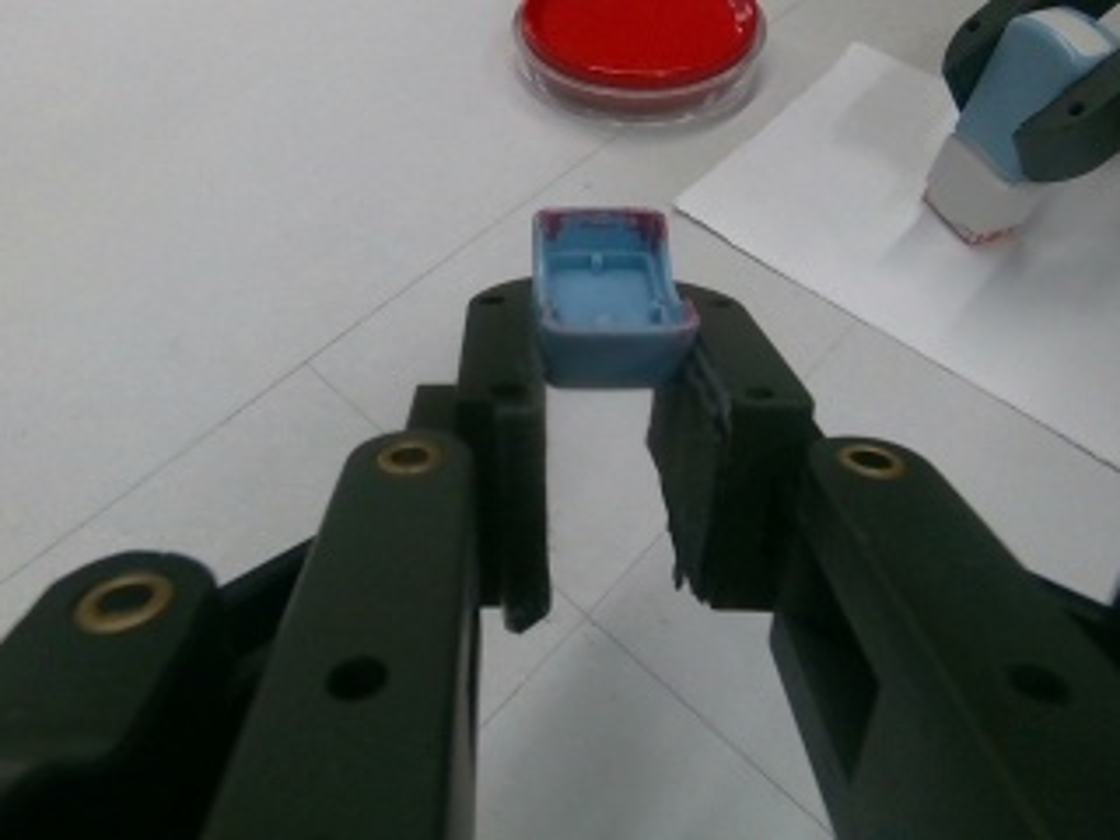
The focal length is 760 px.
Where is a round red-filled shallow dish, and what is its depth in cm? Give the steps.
Location: (631, 61)
Edge pixels: (523, 59), (754, 59)
Apparent size = 754 − 523 = 231 px
True size ≈ 7.0 cm
Distance = focal length × true size ÷ apparent size = 760 × 7.0 ÷ 231 = 23.0 cm
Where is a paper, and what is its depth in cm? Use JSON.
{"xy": [1111, 320], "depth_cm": 18.6}
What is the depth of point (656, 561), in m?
0.155
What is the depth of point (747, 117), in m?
0.233
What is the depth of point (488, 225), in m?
0.210
